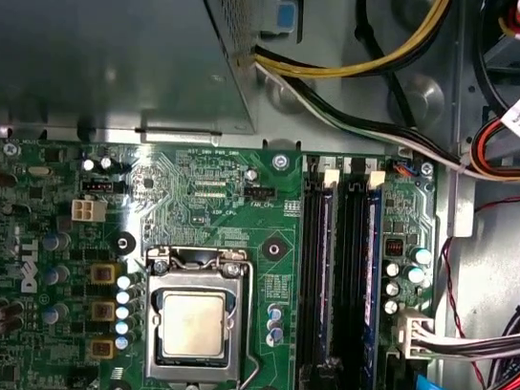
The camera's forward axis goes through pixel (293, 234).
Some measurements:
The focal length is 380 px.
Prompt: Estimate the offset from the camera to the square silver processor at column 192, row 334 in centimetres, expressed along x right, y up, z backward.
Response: (-4.9, -4.8, -18.4)

